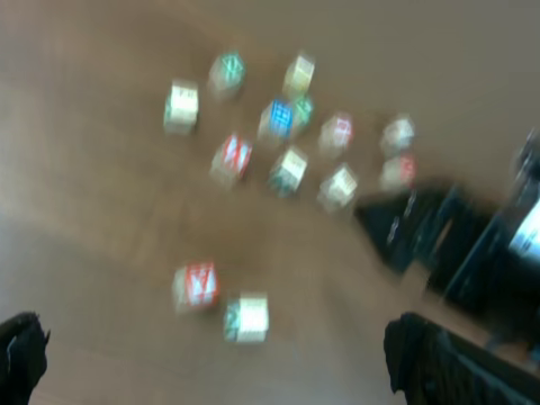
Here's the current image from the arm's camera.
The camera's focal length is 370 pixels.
<question>Give me the side offset to the fruit-printed cube at column 196, row 280, measured from the fingertips. Use m. Digits only. Positive means right.</question>
<answer>-0.022</answer>
<question>If we only count the gripper's forward direction, how far is the fruit-printed cube at column 196, row 280 from the fingertips? Use m. Digits only.</question>
<answer>0.195</answer>
